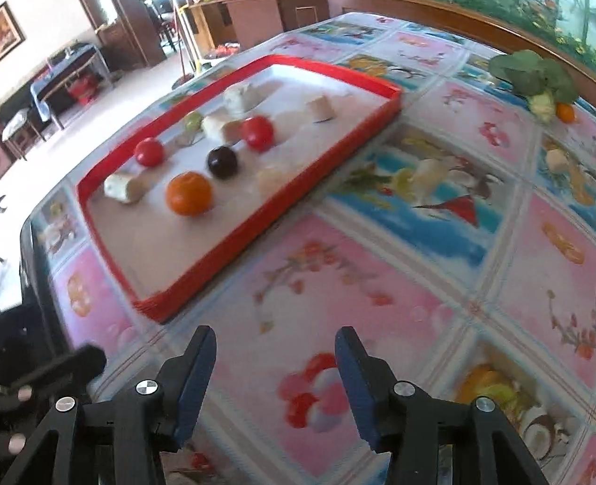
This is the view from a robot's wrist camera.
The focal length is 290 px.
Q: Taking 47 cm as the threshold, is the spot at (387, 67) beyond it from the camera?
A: nope
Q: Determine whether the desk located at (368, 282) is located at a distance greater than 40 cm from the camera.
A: nope
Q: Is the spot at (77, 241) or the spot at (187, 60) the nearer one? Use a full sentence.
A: Comparing how far the spot at (77, 241) and the spot at (187, 60) are from the camera, the nearer is the spot at (77, 241).
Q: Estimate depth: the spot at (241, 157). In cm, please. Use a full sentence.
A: The z-distance from the camera to the spot at (241, 157) is 24.5 cm.
